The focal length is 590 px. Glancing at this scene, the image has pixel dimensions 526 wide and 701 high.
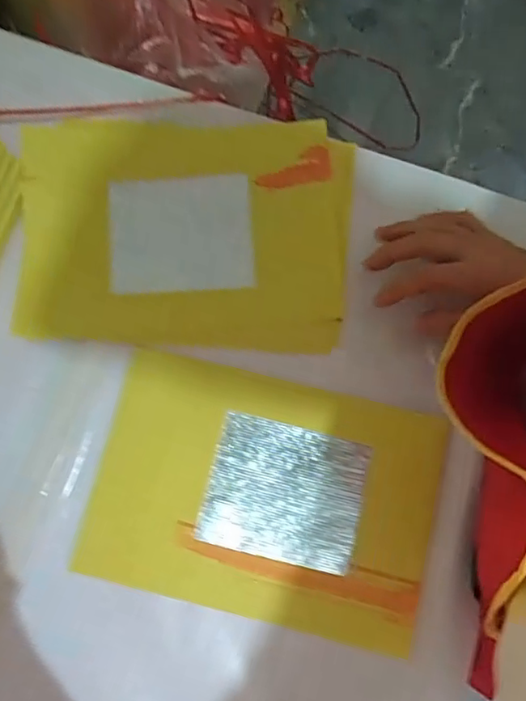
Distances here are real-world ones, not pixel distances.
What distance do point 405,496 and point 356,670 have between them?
115mm

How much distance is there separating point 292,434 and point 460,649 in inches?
6.88

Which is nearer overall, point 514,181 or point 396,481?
point 396,481

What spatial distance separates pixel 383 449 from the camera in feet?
1.32

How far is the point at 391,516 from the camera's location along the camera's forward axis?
15.59 inches

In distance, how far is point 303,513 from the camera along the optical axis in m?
0.40

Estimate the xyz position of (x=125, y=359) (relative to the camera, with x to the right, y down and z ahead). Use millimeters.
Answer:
(-100, 6, 427)

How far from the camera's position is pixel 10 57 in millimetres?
476

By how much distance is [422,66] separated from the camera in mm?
1560

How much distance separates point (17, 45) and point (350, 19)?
4.444 feet

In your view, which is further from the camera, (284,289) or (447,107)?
(447,107)

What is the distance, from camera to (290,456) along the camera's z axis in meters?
0.41

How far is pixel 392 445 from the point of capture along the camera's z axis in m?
0.40

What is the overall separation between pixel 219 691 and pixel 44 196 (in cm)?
36.3

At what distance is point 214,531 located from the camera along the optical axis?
39.6 cm

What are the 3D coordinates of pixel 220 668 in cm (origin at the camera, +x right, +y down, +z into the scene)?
(-2.7, 20.6, 37.8)

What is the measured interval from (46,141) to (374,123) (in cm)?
122.5

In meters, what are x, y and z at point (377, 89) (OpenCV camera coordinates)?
(0.290, -0.662, 1.483)

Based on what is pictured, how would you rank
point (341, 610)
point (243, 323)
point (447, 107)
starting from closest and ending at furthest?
point (341, 610), point (243, 323), point (447, 107)

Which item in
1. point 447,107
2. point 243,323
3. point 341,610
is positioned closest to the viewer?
point 341,610

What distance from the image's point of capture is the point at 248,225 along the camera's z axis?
1.444 ft

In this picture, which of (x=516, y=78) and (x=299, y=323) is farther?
(x=516, y=78)

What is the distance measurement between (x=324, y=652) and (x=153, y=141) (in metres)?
0.39
